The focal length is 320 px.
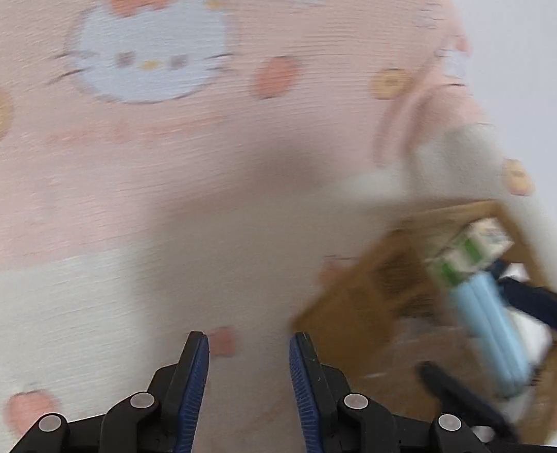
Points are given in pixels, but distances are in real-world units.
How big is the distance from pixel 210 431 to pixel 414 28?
2.060 ft

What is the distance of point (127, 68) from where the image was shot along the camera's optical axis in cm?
27.7

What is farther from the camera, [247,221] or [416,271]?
[247,221]

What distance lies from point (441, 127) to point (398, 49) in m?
0.145

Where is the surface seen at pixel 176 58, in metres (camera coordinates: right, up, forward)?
(-0.107, 0.189, 0.302)

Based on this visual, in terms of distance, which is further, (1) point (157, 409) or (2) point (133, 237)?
(2) point (133, 237)

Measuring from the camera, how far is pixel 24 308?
0.246 m

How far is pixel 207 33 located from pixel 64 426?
35.9 centimetres

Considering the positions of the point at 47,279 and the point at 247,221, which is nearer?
the point at 47,279

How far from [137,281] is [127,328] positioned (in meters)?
0.057

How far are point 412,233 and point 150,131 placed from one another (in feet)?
0.987

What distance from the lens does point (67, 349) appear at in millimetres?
249

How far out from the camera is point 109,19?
0.749ft

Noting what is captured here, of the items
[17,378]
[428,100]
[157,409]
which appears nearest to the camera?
[157,409]

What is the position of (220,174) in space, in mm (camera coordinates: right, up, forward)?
(-74, 68, 400)

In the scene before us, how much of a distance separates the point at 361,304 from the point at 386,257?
0.156 feet

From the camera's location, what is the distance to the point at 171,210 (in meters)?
0.389

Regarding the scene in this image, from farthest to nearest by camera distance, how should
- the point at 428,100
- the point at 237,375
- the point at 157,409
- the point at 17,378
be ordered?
1. the point at 428,100
2. the point at 237,375
3. the point at 17,378
4. the point at 157,409

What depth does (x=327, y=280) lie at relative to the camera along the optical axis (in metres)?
0.442

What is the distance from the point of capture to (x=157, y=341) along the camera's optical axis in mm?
302

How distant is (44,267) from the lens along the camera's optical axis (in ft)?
0.917

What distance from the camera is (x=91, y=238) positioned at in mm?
324

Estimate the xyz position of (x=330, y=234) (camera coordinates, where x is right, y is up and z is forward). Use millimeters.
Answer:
(79, -11, 476)
